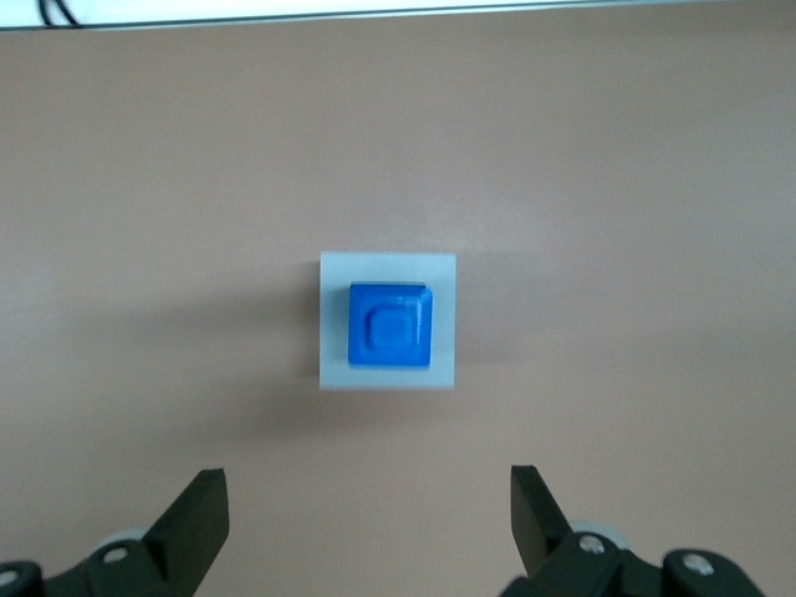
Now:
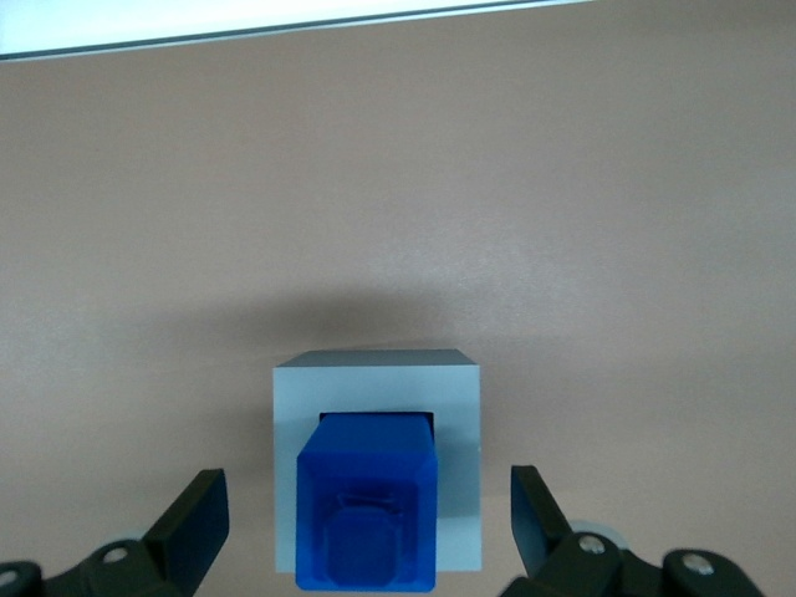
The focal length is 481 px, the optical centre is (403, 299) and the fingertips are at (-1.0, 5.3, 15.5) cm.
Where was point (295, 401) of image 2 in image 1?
[335, 273]
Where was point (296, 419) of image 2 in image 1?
[335, 286]
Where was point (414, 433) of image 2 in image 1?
[417, 285]
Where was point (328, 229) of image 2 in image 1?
[346, 169]
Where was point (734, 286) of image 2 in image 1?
[632, 220]
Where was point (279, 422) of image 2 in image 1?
[323, 288]
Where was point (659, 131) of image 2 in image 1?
[585, 106]
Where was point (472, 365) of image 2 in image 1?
[451, 255]
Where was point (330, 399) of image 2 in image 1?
[358, 273]
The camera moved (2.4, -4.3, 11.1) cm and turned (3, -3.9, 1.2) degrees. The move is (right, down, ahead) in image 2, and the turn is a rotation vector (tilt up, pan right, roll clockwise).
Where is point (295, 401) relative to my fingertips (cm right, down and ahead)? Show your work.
Match in image 1: (335, 273)
Lens distortion: small
Corrected for the turn = (335, 273) rotated by (-3, 3.9, -1.2) degrees = (368, 299)
Shift in y = 299 − 401 = -102 px
Pixels from centre = 299 − 299 = 0 px
Depth = (focal length × move down − pixels from centre × move ahead) / shift = (481 × (-4.3) − 0 × 11.1) / (-102) = (-2068.3 − 0) / (-102) = -2068.3 / (-102) = 20.3 cm
Right of the camera = (x − centre x) × depth / focal length = (295 − 403) × 20.3 / 481 = -4.6 cm
Down from the camera = (y − centre y) × depth / focal length = (401 − 299) × 20.3 / 481 = 4.3 cm
From the fingertips = (right, down, depth) − fingertips = (-4.6, 4.3, 20.3) − (-1.0, 5.3, 15.5) = (-3.6, -1.0, 4.8) cm
Would the fingertips close on that exact spot? no
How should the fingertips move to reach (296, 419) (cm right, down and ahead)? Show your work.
Match in image 1: (335, 286)
Lens distortion: small
Corrected for the turn = (335, 286) rotated by (-3, 3.9, -1.2) degrees = (368, 312)
Shift in y = 312 − 419 = -107 px
Pixels from centre = 312 − 299 = 13 px
Depth = (focal length × move down − pixels from centre × move ahead) / shift = (481 × (-4.3) − 13 × 11.1) / (-107) = (-2068.3 − 144.3) / (-107) = -2212.6 / (-107) = 20.7 cm
Right of the camera = (x − centre x) × depth / focal length = (296 − 403) × 20.7 / 481 = -4.6 cm
Down from the camera = (y − centre y) × depth / focal length = (419 − 299) × 20.7 / 481 = 5.2 cm
From the fingertips = (right, down, depth) − fingertips = (-4.6, 5.2, 20.7) − (-1.0, 5.3, 15.5) = (-3.6, -0.1, 5.2) cm
Would the fingertips close on that exact spot? no
